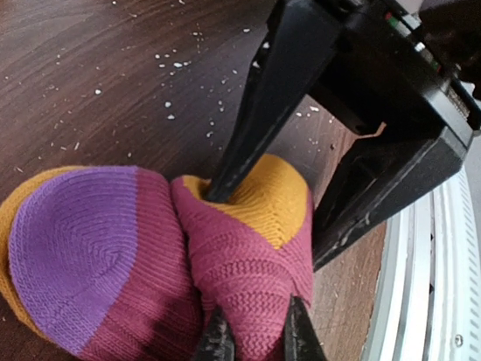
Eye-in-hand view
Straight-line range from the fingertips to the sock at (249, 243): 2.8 cm.
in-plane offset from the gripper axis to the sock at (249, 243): Left 0.3 cm; up 2.7 cm.
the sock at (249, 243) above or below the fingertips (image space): Above.
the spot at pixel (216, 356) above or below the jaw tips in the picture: Below.
